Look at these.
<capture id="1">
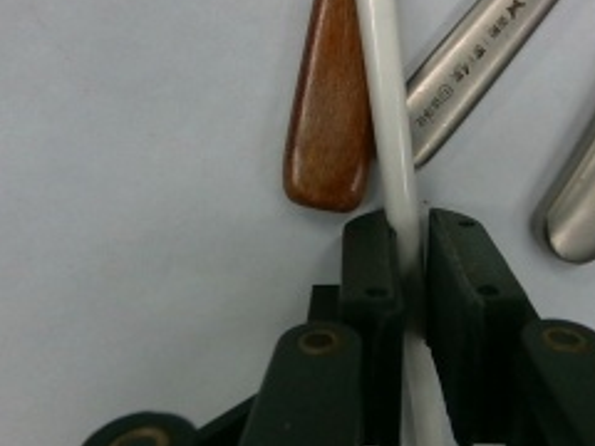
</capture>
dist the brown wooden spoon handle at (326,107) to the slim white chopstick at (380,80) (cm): 1.1
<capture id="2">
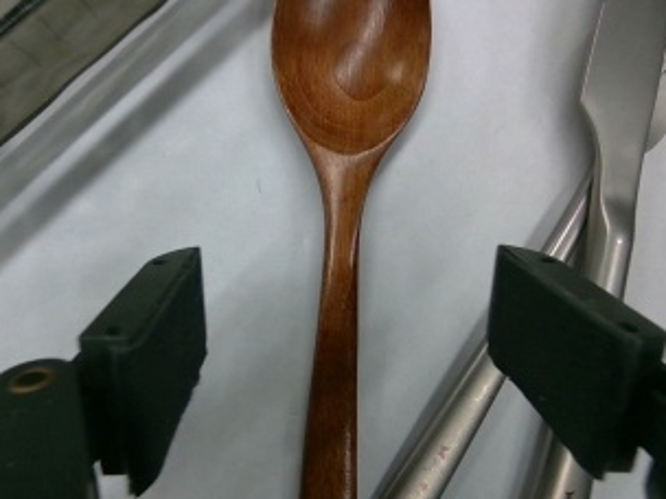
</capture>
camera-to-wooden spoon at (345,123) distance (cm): 12.0
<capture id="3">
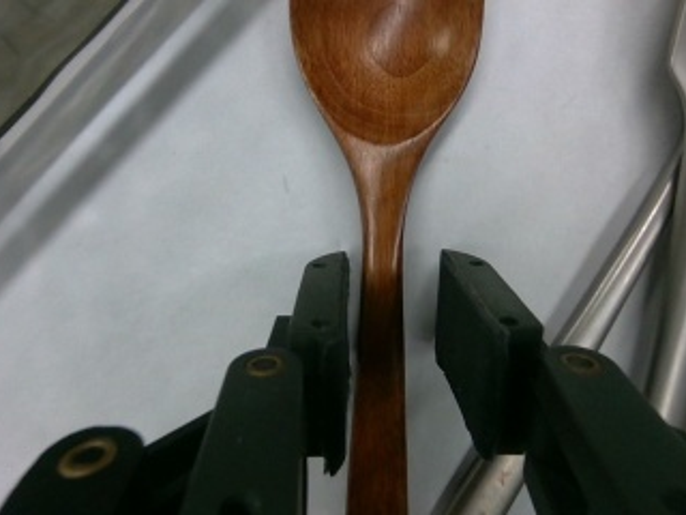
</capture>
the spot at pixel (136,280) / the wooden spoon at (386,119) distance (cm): 6.9
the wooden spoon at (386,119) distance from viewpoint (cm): 9.3
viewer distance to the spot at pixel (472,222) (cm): 11.0
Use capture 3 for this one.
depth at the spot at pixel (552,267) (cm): 10.9
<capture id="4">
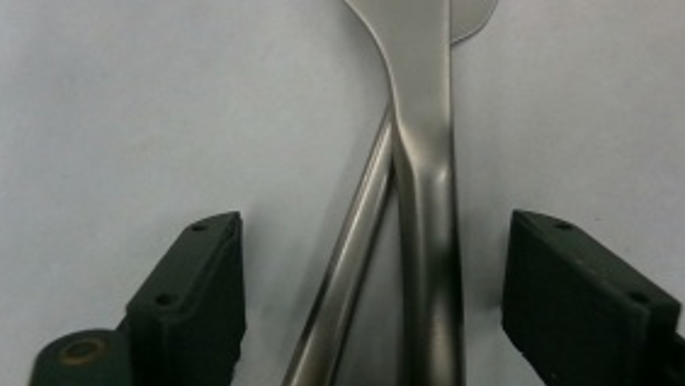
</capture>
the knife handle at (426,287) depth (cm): 10.3
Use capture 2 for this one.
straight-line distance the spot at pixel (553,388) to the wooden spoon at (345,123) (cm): 7.6
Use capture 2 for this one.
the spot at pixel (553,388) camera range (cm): 7.9
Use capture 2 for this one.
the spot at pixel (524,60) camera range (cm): 13.8
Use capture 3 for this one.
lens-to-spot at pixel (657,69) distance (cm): 10.8
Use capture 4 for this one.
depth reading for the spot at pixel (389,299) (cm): 11.0
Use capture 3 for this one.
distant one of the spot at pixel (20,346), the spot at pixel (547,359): spot at pixel (20,346)
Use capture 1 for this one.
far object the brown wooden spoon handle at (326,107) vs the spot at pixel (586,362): brown wooden spoon handle at (326,107)
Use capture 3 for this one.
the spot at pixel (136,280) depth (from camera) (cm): 11.1
